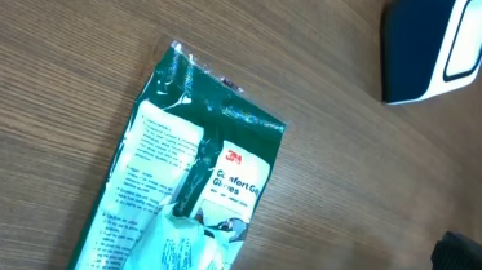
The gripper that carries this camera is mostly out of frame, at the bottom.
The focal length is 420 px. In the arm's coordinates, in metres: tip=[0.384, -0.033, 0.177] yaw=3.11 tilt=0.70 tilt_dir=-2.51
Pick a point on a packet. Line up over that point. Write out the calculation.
Packet: at (197, 149)
Where the gripper would land: (38, 152)
Error right in the image ≈ 0.104 m
Error up in the image ≈ -0.004 m
Image right, in the arm's axes = (cos(yaw), sin(yaw)) = (cos(3.11), sin(3.11)) = (-1.000, 0.032)
Image up, in the arm's axes = (-sin(yaw), cos(yaw)) = (-0.032, -1.000)
Move = error right × image right + error up × image up = 0.104 × (-1.000, 0.032) + (-0.004) × (-0.032, -1.000) = (-0.104, 0.007) m
New position = tip + move = (0.384, -0.033) + (-0.104, 0.007) = (0.280, -0.026) m
Length of the move = √((-0.104)² + 0.007²) = 0.104 m
Lined up to begin with (within 0.02 m)? 0.104 ≥ 0.02, so no
